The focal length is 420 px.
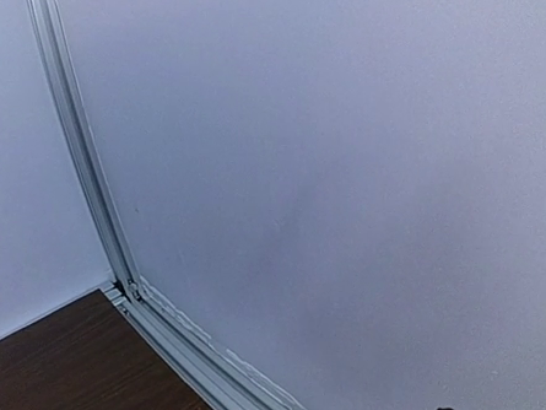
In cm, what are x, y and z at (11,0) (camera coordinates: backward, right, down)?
(-41.2, -32.6, -26.5)

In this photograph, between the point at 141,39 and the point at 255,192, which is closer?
the point at 255,192

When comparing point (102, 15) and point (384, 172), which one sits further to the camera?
point (102, 15)

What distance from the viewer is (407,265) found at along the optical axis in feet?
0.668

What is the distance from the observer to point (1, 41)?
41.7 centimetres

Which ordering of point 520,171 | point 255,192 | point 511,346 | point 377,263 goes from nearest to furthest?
1. point 520,171
2. point 511,346
3. point 377,263
4. point 255,192

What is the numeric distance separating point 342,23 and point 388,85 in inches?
1.41

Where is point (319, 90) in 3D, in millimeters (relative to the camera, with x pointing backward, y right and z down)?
(-206, 24, -58)

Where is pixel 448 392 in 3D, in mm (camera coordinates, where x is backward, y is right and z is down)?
(-206, 101, 105)

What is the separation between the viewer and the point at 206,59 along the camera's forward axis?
26.4cm

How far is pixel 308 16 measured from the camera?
19.1 centimetres

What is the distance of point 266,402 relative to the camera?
34.7 centimetres

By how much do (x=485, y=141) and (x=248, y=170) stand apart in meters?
0.161

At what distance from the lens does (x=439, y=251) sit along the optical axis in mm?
186

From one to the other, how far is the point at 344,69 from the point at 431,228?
0.278ft

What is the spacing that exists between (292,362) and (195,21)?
27.0 cm

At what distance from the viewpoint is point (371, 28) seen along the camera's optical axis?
170 mm

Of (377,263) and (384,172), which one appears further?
(377,263)

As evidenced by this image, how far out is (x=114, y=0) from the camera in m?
0.325

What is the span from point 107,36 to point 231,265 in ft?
0.820

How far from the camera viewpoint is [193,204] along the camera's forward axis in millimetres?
353

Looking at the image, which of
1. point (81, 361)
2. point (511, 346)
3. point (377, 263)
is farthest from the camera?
point (81, 361)

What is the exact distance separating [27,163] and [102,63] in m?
0.185
